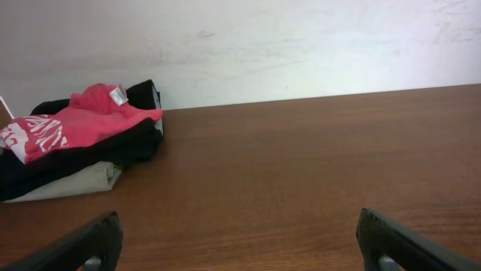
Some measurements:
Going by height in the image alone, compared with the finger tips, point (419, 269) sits lower.
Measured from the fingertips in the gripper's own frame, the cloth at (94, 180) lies 8.8 inches left, 5.9 inches down and 9.1 inches forward.
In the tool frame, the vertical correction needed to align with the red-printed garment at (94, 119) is 3.4 inches down.
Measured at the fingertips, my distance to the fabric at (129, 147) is 14.0 inches.
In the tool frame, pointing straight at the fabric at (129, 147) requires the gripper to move down.
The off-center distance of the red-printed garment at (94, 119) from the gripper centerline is 10.0 inches left.
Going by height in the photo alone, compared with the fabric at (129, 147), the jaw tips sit lower.
